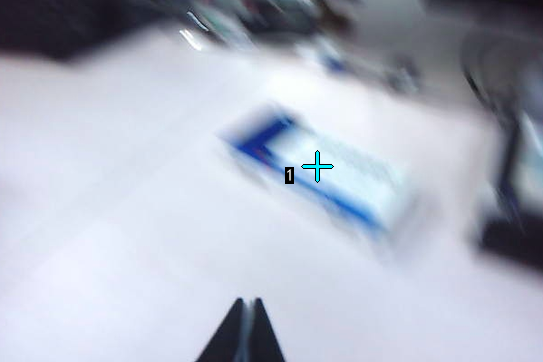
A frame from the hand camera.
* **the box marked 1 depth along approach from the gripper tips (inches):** 11
